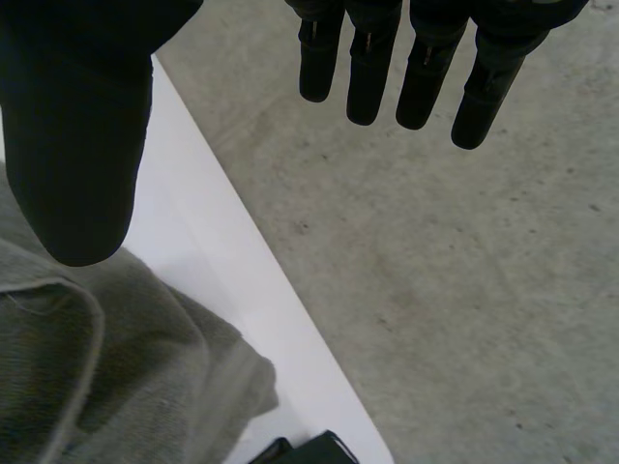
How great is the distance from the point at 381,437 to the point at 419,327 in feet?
0.700

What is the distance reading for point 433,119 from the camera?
55.4 cm

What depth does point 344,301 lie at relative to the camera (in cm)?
63.7

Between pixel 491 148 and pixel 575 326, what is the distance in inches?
10.84

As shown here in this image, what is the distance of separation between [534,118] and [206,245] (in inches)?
18.79

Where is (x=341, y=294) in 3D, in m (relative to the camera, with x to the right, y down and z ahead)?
(0.060, 0.109, 0.637)

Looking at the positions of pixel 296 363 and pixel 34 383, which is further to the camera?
pixel 296 363

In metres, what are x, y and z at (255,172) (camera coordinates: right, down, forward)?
(-0.087, -0.098, 0.662)

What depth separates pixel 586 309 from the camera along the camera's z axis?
52.0 cm

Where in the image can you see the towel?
(107, 388)

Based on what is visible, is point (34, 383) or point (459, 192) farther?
point (459, 192)

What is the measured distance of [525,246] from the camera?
21.03 inches

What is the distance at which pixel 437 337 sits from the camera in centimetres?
59.4

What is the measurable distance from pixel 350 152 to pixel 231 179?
21.9 cm

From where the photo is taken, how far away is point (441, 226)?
0.570m

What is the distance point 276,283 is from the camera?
2.027 ft

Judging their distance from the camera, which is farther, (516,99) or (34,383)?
(516,99)

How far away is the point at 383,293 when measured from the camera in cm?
61.4
